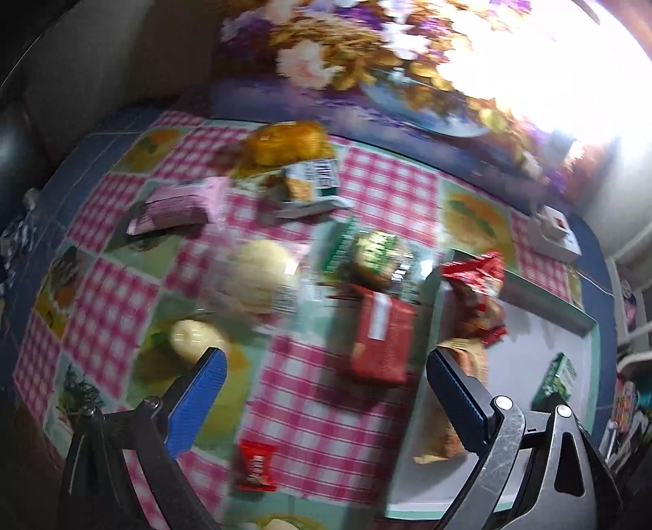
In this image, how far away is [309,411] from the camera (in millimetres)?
172

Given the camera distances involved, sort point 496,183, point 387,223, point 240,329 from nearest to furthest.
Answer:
point 240,329
point 387,223
point 496,183

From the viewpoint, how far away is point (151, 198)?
0.201m

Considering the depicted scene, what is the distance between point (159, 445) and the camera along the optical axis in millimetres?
46

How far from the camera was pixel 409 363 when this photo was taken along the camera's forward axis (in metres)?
0.193

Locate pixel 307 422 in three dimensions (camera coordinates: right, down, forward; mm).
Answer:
(-14, 109, 169)

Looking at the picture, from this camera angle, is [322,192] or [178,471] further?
[322,192]

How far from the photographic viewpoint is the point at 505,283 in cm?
21.0

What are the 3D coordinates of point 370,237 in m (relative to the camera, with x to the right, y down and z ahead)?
(0.039, -0.037, 0.213)

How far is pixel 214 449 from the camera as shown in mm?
152

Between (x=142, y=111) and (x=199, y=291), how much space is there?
1.668 ft

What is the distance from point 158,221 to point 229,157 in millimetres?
128

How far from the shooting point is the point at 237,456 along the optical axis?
152 mm

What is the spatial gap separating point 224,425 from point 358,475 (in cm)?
11.3

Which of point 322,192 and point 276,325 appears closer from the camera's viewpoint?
point 276,325

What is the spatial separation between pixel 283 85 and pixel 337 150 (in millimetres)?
126

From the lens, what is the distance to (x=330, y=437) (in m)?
0.165
